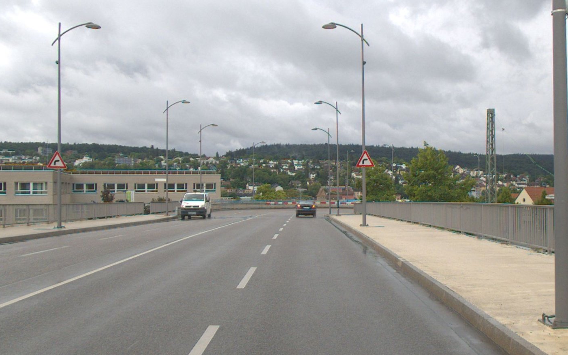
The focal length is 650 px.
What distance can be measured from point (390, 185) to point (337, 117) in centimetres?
1459

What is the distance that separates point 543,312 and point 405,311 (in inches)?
66.9

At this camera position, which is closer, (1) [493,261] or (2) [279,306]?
(2) [279,306]

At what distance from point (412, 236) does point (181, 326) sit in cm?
1357

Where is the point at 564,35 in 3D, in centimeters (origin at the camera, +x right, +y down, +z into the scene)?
(285, -137, 649)

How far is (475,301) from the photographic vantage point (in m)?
7.92

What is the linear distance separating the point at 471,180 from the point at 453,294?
46.2 metres

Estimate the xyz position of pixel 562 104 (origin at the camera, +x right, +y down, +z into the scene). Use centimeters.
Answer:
(281, -71, 647)

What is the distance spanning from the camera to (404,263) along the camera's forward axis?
13.3 metres

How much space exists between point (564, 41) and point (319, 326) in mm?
3890

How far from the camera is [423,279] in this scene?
1101 cm

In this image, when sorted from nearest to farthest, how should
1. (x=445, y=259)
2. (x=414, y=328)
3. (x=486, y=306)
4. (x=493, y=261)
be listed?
(x=414, y=328), (x=486, y=306), (x=493, y=261), (x=445, y=259)

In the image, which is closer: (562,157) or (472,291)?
(562,157)

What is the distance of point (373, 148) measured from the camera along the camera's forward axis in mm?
28923

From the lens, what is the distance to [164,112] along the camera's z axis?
5196 centimetres

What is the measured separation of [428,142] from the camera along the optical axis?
54910 mm

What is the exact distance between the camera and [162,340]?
22.0 feet

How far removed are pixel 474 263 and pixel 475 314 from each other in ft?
14.9

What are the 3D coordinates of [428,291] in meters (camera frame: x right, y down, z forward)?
(2.22, 1.67, 9.94)

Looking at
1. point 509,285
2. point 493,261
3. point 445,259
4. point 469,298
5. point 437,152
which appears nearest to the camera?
point 469,298

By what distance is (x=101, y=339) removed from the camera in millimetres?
6649

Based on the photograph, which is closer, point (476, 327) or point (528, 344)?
point (528, 344)

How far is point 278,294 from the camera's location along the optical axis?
9.80m
